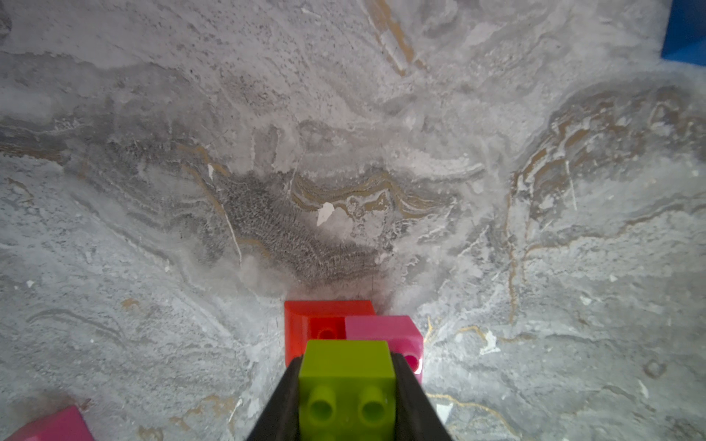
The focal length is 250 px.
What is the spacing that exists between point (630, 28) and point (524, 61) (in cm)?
5.6

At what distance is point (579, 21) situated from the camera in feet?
0.406

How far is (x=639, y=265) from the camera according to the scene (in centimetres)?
13.9

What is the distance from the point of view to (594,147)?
131 millimetres

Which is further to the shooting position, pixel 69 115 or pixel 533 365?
pixel 533 365

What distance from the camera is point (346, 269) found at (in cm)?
13.3

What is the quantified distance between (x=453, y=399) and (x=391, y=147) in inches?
5.45

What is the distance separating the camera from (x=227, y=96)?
0.399ft

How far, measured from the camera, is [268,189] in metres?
0.127

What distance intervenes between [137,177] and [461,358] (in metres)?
0.195

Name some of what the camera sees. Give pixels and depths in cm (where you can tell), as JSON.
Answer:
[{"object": "lime brick", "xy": [347, 388], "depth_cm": 7.2}, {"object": "pink brick", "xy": [386, 332]}]

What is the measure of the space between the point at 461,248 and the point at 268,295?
0.350 feet

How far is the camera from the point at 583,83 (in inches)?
5.01

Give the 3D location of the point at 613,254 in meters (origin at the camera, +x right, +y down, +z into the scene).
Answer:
(0.149, 0.015, 0.138)

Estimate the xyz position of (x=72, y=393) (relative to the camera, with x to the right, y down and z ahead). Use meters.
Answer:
(-0.150, 0.086, 0.135)

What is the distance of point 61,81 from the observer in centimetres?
11.8

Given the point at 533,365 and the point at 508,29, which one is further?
the point at 533,365
